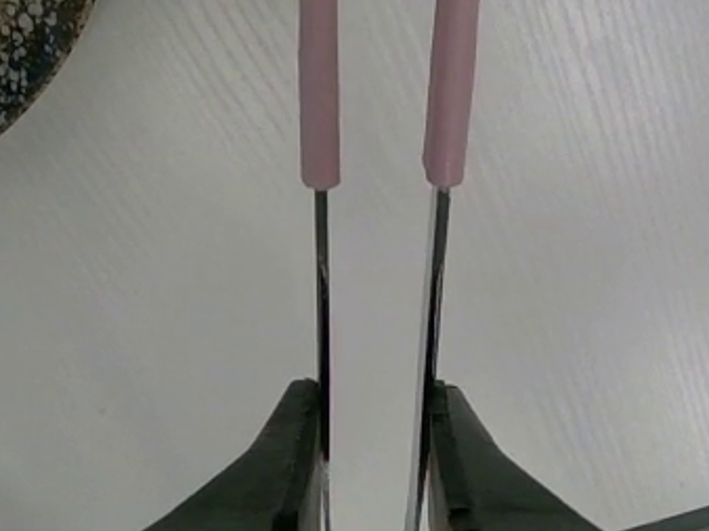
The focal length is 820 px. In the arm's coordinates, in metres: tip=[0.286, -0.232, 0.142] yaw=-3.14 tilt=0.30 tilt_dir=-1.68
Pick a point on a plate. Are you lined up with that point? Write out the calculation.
Plate: pixel (36, 55)
Going straight down, the gripper lands at: (376, 134)
Error right in the picture ≈ -0.095 m
Error up in the picture ≈ 0.029 m
Picture right, in the arm's axes = (cos(yaw), sin(yaw)) = (cos(-3.14), sin(-3.14)) = (-1.000, -0.002)
Picture up, in the arm's axes = (-sin(yaw), cos(yaw)) = (0.002, -1.000)
Move = error right × picture right + error up × picture up = -0.095 × (-1.000, -0.002) + 0.029 × (0.002, -1.000) = (0.095, -0.029) m
Goal = tip + move = (0.286, -0.232) + (0.095, -0.029) = (0.381, -0.261) m
Length of the move = √(0.095² + (-0.029)²) = 0.099 m
Lined up (within 0.02 m)? 0.099 ≥ 0.02, so no
